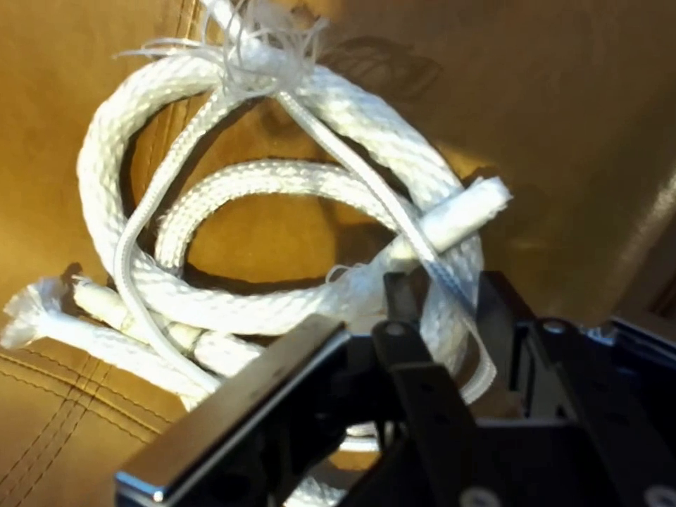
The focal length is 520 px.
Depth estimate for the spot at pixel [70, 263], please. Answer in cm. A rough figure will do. 25 centimeters
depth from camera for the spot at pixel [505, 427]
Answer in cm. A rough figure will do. 9 centimeters
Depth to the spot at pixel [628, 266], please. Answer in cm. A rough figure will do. 19 centimeters
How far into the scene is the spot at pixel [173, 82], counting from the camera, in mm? 209 millimeters
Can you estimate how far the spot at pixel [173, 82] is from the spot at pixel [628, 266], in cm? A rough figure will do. 19 centimeters
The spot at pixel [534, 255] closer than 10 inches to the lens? yes
